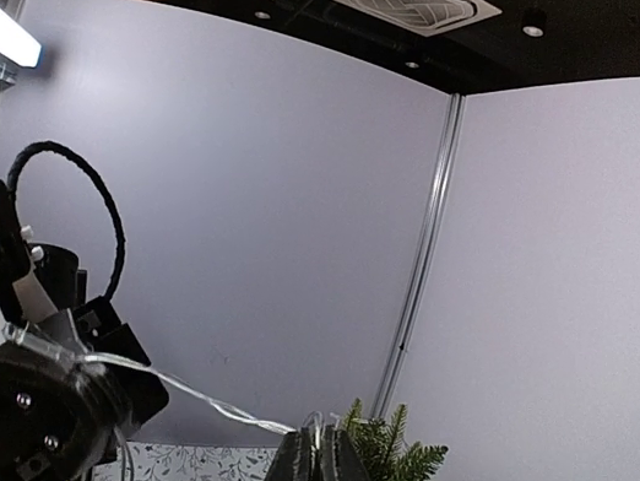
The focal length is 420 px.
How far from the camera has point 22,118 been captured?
66.0 cm

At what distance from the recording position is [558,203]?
68.7 cm

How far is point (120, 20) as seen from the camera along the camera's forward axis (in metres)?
0.692

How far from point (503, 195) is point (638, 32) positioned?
11.071 ft

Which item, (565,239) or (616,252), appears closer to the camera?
(616,252)

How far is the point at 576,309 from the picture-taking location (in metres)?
0.619

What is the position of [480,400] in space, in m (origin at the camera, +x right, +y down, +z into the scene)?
(0.333, 0.333, 0.786)

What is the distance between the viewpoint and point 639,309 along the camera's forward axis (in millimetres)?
507

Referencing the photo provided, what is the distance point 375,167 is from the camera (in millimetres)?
952

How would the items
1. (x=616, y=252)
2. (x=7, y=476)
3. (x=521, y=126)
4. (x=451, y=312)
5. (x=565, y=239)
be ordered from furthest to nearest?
(x=451, y=312) > (x=521, y=126) > (x=565, y=239) > (x=616, y=252) > (x=7, y=476)

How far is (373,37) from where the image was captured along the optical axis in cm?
364.1

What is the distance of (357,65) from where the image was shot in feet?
2.913

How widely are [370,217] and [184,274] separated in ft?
1.442

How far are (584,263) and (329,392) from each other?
686mm

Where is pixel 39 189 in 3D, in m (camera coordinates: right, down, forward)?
(-0.559, -0.099, 0.702)

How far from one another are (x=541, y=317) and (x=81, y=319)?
28.93 inches

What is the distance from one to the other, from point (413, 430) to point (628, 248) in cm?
67.1

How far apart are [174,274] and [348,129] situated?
19.37 inches

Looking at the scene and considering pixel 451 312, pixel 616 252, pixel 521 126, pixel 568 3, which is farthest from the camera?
pixel 568 3

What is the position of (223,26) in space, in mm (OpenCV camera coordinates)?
(-197, -440, 769)

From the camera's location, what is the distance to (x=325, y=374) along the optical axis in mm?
1013

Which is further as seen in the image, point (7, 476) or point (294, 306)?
point (294, 306)

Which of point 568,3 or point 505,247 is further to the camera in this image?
point 568,3
